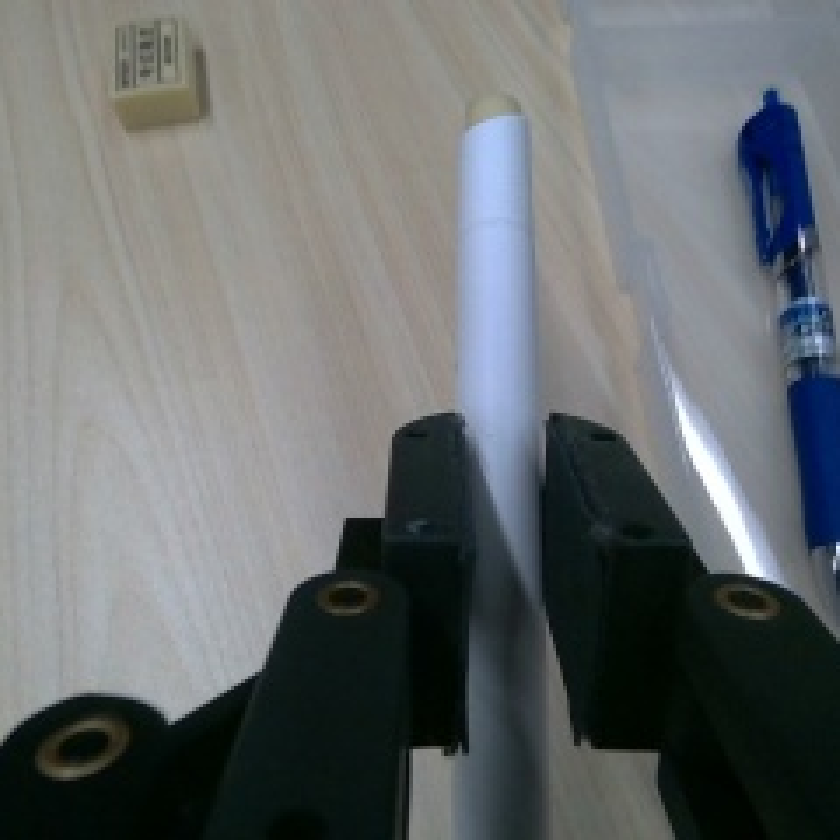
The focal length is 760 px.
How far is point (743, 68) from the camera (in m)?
0.23
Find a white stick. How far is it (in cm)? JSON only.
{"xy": [502, 768], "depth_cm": 8.2}
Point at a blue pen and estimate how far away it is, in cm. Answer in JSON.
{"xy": [768, 148], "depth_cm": 19.9}
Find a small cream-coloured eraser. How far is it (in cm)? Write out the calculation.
Position in the image: (155, 61)
Endpoints: (114, 76), (198, 69)
Apparent span = √((198 − 114)² + (76 − 69)²) = 84 px
Actual span ≈ 2.3 cm
Depth = focal length × actual span ÷ apparent span = 760 × 2.3 ÷ 84 = 20.8 cm
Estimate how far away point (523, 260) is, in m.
0.10
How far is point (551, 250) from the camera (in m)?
0.20
